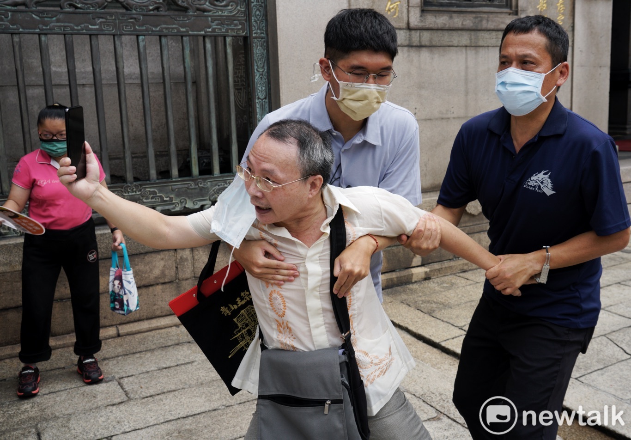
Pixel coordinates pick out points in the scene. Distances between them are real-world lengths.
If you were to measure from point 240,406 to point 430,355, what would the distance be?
1.54 meters

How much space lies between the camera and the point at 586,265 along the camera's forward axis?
252 centimetres

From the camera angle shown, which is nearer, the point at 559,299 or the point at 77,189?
the point at 77,189

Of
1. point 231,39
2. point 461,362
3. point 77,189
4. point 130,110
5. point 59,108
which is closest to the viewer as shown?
point 77,189

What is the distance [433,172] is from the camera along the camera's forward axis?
6.55 metres

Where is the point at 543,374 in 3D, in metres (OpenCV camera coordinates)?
(0.91, 0.61, 2.42)

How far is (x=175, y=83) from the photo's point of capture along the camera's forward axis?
6.48m

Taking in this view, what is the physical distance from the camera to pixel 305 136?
6.73 feet

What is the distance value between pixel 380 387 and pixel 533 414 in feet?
2.28

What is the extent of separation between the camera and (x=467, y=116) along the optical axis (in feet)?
21.9

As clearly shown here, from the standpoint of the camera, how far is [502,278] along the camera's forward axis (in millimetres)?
2447

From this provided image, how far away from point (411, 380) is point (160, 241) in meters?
2.61

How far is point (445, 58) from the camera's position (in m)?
6.40

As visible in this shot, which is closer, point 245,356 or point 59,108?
point 245,356

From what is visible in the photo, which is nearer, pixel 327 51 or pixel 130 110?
pixel 327 51

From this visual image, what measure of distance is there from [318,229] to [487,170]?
938mm

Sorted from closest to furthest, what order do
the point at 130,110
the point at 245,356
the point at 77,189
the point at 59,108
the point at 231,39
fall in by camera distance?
1. the point at 77,189
2. the point at 245,356
3. the point at 59,108
4. the point at 231,39
5. the point at 130,110

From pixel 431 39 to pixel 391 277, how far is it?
247 cm

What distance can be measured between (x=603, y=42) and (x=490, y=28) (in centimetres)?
187

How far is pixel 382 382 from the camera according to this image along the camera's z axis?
218 cm

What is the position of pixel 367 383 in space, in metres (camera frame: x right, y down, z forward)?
(0.18, 0.58, 2.15)

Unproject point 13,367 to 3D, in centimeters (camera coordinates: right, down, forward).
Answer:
(-224, 109, 451)

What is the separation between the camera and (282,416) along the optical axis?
6.76 ft
